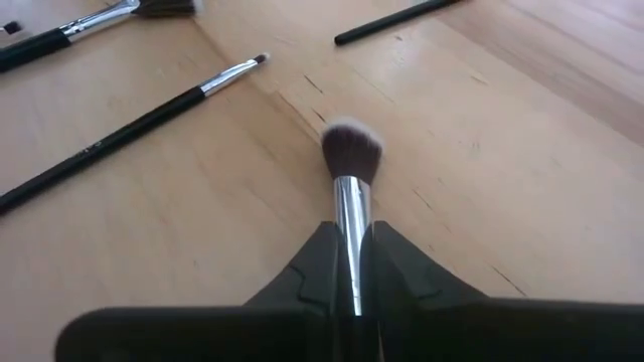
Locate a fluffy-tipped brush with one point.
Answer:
(351, 160)

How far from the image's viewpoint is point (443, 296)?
2.43 inches

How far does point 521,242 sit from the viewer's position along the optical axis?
106 mm

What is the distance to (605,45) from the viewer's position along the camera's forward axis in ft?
0.494

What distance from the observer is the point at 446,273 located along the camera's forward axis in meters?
0.072

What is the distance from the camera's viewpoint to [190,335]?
1.38 inches

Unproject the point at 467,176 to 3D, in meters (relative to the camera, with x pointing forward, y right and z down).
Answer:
(0.119, 0.054, -0.002)

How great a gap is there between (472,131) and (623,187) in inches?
2.10

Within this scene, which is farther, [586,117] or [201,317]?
[586,117]

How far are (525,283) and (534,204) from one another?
0.094ft

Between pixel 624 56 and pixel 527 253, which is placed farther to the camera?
pixel 624 56

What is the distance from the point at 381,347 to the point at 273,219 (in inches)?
1.99

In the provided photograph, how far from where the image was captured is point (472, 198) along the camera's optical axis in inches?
4.52

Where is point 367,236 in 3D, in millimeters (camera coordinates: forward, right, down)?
(95, 14, 16)

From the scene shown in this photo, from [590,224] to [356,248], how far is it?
0.082 m

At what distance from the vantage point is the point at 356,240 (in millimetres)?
90

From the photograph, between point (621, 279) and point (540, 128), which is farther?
point (540, 128)

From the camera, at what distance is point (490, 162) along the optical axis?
0.122 m
